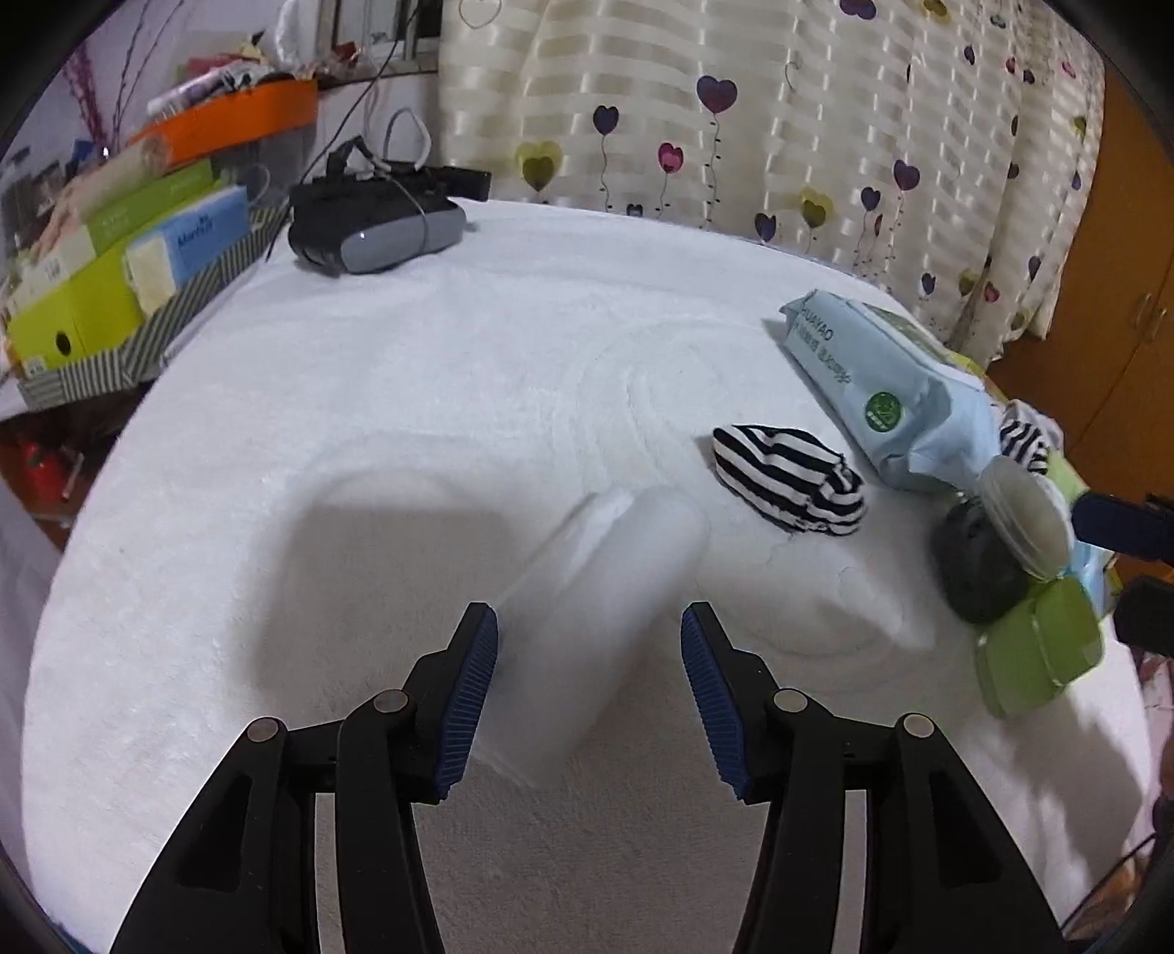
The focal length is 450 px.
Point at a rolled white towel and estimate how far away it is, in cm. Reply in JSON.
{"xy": [594, 609], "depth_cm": 13.3}
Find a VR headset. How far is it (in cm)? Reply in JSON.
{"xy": [374, 219], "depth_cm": 25.7}
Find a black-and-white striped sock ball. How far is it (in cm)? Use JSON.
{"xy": [789, 478], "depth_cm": 17.5}
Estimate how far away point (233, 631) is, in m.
0.116
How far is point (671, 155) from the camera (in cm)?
52.1
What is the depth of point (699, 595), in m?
0.157
